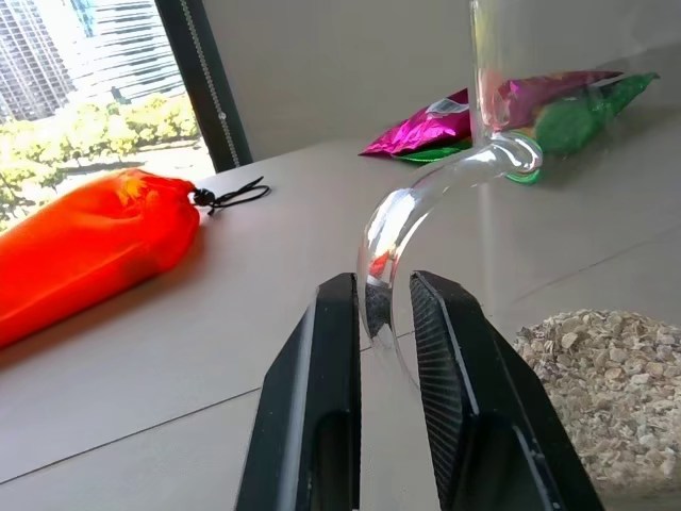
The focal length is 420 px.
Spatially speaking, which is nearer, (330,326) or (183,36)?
(330,326)

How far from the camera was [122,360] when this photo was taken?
0.21m

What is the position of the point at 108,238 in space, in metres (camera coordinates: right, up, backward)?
(-0.143, 0.012, -0.256)

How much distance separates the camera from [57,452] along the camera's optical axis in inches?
6.38

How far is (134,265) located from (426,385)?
9.50 inches

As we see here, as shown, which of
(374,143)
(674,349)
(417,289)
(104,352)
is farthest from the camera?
(374,143)

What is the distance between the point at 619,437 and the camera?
0.383 ft

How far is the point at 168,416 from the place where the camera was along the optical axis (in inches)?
6.57

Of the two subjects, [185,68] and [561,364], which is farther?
[185,68]

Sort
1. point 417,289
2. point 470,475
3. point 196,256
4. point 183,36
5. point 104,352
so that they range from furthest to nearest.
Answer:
point 183,36
point 196,256
point 104,352
point 417,289
point 470,475

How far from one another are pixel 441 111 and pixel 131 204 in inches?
10.44

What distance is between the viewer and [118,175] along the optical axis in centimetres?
30.0

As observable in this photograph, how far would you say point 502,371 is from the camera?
0.212 feet

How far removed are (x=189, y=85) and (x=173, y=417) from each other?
67.1 centimetres

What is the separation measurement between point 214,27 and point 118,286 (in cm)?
55.0

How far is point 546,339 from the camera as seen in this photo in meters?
0.15

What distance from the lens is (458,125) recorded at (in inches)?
13.70

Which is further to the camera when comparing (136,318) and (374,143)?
(374,143)

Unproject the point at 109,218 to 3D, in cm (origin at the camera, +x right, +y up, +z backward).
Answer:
(-15.0, 2.5, -27.0)

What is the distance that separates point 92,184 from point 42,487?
197 mm

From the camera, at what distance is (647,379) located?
0.408ft

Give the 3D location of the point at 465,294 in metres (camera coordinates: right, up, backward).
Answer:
(0.024, -0.007, -0.082)
